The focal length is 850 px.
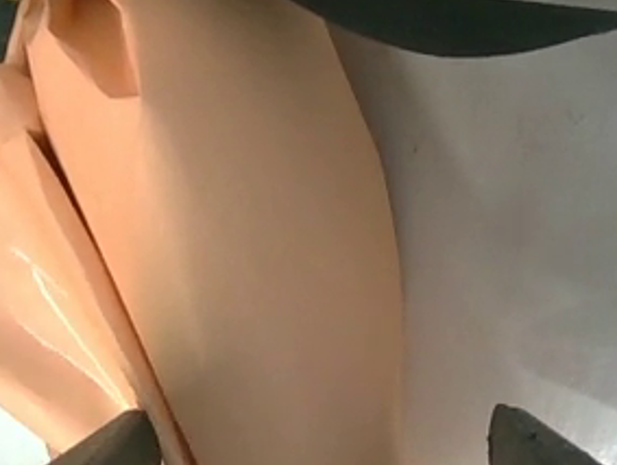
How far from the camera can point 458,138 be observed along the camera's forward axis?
151 millimetres

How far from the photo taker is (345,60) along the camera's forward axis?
0.525 feet

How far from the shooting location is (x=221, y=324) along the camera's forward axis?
4.84 inches

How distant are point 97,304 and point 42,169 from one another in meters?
0.023

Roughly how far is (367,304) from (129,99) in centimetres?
4.9

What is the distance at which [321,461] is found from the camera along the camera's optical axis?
0.415 ft

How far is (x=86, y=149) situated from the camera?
5.04 inches

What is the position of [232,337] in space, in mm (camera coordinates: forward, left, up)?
(123, 11, -15)

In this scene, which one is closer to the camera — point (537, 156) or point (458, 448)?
point (537, 156)

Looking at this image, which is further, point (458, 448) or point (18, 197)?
point (458, 448)

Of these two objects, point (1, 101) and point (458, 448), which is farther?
point (458, 448)

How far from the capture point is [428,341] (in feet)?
0.558

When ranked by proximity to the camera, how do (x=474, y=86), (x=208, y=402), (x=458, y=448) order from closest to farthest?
(x=208, y=402) → (x=474, y=86) → (x=458, y=448)

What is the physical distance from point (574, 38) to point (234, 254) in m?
0.060

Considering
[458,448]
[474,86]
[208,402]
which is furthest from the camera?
[458,448]

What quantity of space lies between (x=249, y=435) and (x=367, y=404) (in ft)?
0.071

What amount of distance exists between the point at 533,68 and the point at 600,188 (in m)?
0.022

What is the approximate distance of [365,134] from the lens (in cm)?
14.9

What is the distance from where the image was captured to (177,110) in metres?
0.122

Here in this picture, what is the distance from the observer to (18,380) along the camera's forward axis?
0.154m

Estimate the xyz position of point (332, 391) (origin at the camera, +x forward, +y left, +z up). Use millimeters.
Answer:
(130, -4, -25)

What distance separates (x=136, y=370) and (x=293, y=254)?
0.029 m

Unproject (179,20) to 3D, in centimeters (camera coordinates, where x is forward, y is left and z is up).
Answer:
(12.6, 1.8, 3.0)
